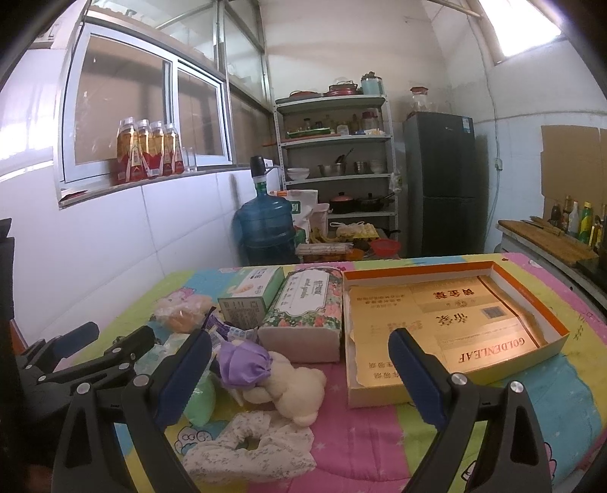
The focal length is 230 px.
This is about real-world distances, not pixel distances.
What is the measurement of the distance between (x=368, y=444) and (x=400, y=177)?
1986mm

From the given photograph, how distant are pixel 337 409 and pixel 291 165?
2.263 meters

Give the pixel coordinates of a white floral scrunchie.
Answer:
(247,448)

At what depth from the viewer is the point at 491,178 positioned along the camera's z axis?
1.422 m

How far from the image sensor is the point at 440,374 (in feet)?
0.223

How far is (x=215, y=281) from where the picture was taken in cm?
48.2

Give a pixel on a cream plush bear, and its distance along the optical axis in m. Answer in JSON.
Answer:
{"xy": [292, 387], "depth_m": 0.181}

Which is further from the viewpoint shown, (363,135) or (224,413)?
(363,135)

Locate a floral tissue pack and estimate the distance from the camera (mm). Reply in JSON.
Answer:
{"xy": [307, 311], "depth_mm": 242}

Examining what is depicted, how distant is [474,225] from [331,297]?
2071mm

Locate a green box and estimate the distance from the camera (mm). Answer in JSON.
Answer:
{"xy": [250, 295], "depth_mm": 272}

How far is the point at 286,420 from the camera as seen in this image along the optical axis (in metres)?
0.169

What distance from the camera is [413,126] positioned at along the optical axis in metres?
1.518

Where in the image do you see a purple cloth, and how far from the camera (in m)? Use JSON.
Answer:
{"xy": [245, 362], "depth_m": 0.176}

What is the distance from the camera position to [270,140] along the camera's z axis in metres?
2.056

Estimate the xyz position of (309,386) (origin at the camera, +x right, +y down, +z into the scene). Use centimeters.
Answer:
(0.7, 10.5, 18.3)

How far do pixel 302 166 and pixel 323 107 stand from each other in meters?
0.637

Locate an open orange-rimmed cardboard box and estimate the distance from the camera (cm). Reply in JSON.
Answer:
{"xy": [448, 322], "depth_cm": 25.3}

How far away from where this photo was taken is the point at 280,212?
1042 millimetres

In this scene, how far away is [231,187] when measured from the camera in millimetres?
1038

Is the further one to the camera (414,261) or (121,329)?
(414,261)

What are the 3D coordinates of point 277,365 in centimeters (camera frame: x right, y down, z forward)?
(-2.1, 8.8, 19.3)

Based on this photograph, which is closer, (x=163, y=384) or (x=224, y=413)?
(x=163, y=384)
